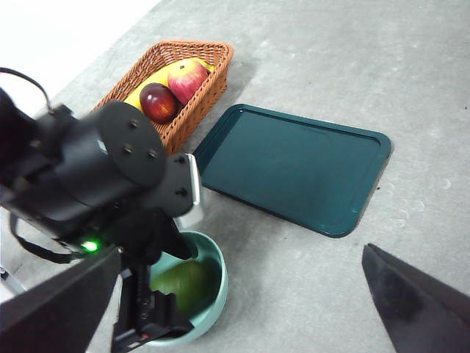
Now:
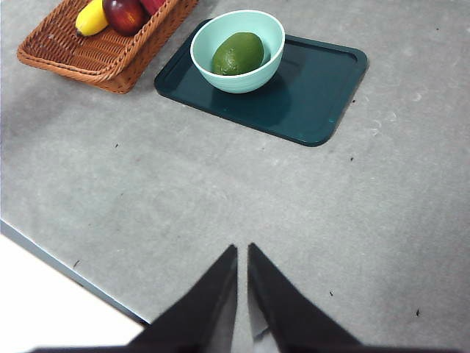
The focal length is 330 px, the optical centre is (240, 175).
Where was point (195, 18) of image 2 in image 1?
[224, 103]
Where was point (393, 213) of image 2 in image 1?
hidden
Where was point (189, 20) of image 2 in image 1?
[218, 105]
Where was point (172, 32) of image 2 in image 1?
[202, 118]
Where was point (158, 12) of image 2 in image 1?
[188, 106]
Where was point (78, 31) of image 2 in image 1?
hidden
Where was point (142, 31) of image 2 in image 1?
[172, 124]
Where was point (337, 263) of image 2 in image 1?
out of view
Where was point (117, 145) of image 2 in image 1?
hidden
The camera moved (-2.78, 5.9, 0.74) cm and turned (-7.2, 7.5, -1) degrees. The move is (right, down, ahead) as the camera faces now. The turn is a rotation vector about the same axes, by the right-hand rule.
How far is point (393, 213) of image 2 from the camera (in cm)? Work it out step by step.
Same point in image 1: hidden, so can't triangulate
Depth by eye ~ 33.9 cm
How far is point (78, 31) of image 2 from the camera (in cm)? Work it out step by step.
Same point in image 1: hidden, so can't triangulate
Depth by eye ~ 52.8 cm
